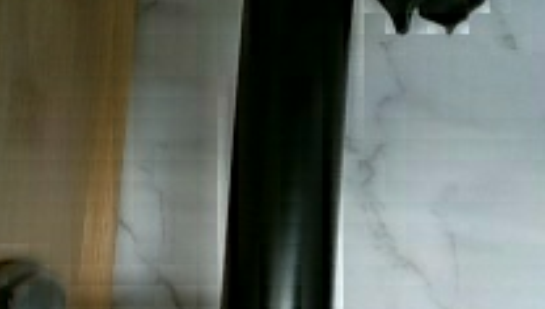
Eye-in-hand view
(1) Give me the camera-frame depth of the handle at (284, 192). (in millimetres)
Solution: Roughly 124mm
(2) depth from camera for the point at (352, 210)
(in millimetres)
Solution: Roughly 225mm
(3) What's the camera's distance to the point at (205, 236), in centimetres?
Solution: Roughly 22.2cm
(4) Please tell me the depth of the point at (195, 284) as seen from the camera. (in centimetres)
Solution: Roughly 22.1cm
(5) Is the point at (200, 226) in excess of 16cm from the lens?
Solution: Yes
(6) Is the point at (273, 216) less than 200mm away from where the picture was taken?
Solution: Yes
